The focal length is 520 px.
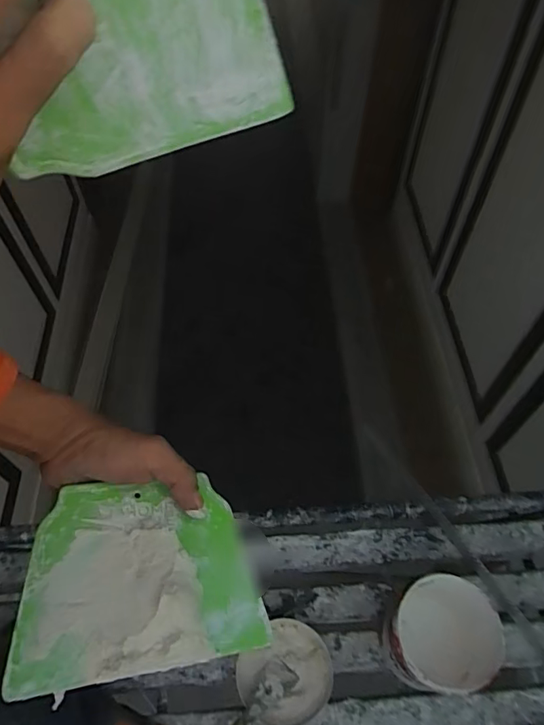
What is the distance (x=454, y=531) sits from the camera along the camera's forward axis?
3.636 feet

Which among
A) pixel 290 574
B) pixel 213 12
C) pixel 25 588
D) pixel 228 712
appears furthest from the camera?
pixel 290 574

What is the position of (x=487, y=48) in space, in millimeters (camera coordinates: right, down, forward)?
(958, -1391, 2290)

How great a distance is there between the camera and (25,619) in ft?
1.102

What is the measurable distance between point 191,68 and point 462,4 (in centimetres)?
250.5

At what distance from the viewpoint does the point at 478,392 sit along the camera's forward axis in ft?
9.075

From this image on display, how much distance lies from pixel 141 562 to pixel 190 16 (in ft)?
1.073

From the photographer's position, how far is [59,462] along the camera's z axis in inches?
14.74

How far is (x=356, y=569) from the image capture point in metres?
1.076

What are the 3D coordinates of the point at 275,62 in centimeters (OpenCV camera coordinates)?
(0.2, -13.3, 23.0)

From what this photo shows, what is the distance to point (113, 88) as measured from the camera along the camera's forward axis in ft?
0.712

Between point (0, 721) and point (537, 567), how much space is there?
993 millimetres

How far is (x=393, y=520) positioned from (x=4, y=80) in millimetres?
1112

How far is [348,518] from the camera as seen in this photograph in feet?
3.699

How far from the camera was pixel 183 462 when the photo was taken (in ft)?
1.299

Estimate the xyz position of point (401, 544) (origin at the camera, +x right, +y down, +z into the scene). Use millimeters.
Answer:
(276, 388, 1100)

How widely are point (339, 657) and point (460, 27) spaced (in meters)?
2.523

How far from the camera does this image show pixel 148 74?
21.8 cm

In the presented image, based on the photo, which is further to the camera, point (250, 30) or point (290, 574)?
point (290, 574)

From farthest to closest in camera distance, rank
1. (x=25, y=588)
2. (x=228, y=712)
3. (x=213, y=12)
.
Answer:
(x=228, y=712) → (x=25, y=588) → (x=213, y=12)

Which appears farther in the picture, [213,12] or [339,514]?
[339,514]

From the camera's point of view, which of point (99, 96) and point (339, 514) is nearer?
point (99, 96)
